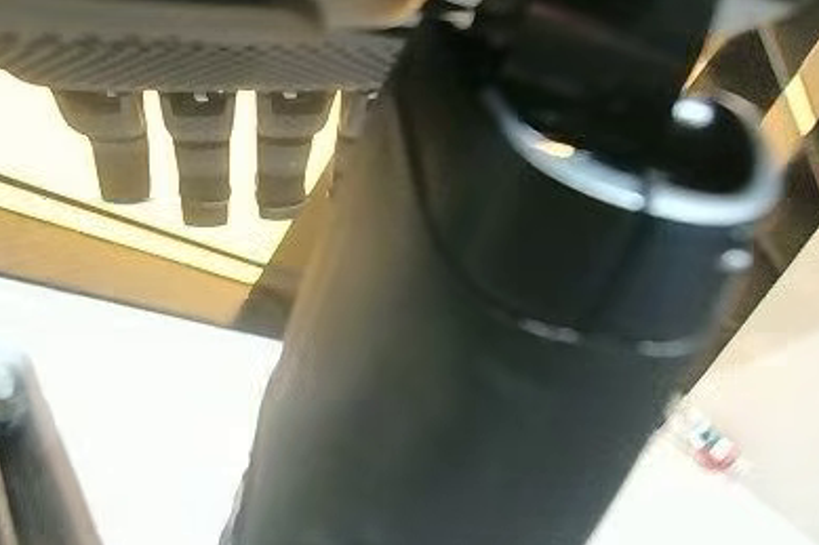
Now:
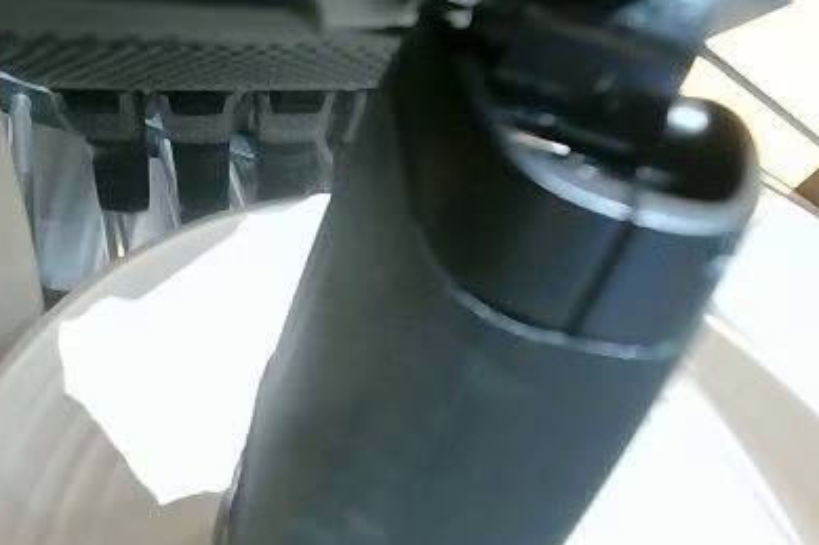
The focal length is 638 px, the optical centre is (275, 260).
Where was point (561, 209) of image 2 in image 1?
on the gripper
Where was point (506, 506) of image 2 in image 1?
on the gripper
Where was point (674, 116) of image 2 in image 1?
on the gripper
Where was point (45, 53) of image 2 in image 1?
on the gripper
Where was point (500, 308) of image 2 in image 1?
on the gripper
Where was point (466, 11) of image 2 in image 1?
on the gripper
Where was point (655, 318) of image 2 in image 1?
on the gripper
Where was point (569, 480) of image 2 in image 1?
on the gripper
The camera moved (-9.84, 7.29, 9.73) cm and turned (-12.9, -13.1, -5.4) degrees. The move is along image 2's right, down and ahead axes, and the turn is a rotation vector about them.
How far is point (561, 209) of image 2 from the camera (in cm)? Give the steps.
In image 1: it moves with the camera, so can't triangulate
Depth by eye ≈ 4.5 cm
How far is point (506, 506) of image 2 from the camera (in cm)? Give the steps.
In image 1: it moves with the camera, so can't triangulate
Depth by eye ≈ 5.8 cm
